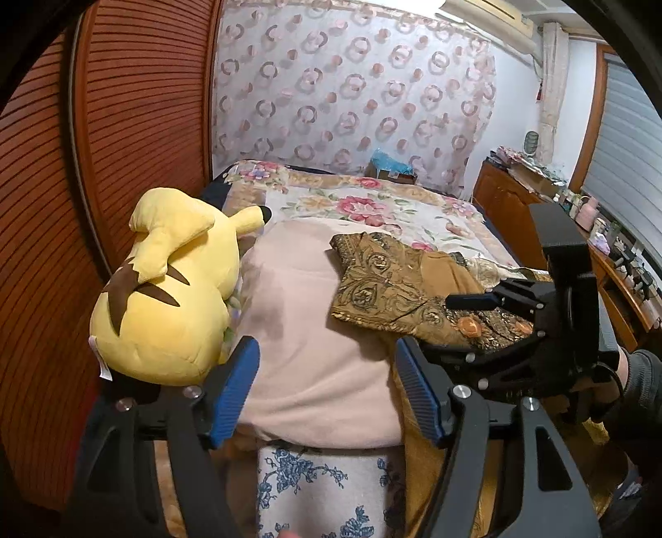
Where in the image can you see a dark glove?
(637, 389)

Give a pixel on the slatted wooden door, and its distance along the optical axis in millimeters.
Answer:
(137, 123), 442 millimeters

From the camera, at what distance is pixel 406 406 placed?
0.167 meters

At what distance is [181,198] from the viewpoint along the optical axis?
1.297 ft

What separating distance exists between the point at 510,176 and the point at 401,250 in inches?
78.04

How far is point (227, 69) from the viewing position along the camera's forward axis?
4.313 ft

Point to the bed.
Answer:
[372, 206]

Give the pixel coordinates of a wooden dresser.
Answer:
(513,198)

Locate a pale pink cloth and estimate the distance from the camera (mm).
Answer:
(314, 331), 201 mm

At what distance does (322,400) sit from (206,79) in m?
1.146

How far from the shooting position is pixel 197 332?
341 millimetres

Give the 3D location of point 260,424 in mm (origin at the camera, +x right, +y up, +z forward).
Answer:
(-46, -101, 147)

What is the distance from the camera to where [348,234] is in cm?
29.8

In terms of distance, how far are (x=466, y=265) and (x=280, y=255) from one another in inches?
10.46

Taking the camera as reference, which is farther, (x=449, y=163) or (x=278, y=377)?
(x=449, y=163)

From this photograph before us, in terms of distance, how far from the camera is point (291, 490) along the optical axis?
0.127 meters

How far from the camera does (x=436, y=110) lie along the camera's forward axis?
1568 mm

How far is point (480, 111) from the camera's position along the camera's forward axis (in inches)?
59.13

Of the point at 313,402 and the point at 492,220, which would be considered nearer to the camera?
the point at 313,402

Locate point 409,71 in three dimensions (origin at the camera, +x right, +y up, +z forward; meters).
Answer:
(0.617, 1.535, 1.388)

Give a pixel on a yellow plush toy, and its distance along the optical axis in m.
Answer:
(173,285), 0.350 m

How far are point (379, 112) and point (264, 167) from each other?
1.100m
